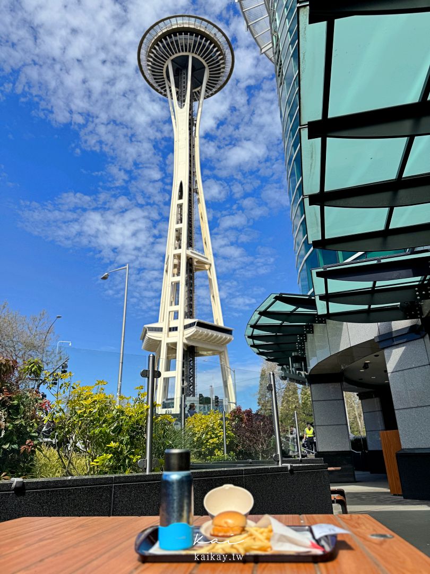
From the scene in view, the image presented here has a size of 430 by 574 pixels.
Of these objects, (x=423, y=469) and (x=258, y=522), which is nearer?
(x=258, y=522)

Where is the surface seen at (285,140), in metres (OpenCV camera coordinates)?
(3.51, -7.32, 19.11)

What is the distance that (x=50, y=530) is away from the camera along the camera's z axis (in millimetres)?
1552

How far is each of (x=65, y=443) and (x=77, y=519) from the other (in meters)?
3.69

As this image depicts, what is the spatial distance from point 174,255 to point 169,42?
80.3ft

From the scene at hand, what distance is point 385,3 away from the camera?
3.50 metres

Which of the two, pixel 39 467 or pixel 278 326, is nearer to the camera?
pixel 39 467

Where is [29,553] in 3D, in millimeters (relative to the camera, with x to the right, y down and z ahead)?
(-567, 816, 1175)

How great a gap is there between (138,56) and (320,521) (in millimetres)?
49394

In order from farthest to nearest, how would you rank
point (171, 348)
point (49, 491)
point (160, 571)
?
1. point (171, 348)
2. point (49, 491)
3. point (160, 571)

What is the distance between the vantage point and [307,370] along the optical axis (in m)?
16.0

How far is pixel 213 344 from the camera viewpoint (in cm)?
3747

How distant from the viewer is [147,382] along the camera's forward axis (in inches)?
213

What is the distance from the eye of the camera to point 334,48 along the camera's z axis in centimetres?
398

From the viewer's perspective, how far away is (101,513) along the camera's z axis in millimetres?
3576

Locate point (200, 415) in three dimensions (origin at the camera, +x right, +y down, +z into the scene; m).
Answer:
(-0.29, 2.65, 7.91)

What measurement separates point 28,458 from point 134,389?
5.98ft

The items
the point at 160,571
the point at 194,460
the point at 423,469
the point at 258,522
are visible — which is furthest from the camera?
the point at 423,469

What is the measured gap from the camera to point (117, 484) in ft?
12.3

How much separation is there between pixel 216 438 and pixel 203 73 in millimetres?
46994

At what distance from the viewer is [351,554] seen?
102 centimetres

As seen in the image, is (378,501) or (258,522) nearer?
(258,522)

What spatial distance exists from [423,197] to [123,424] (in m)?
5.34
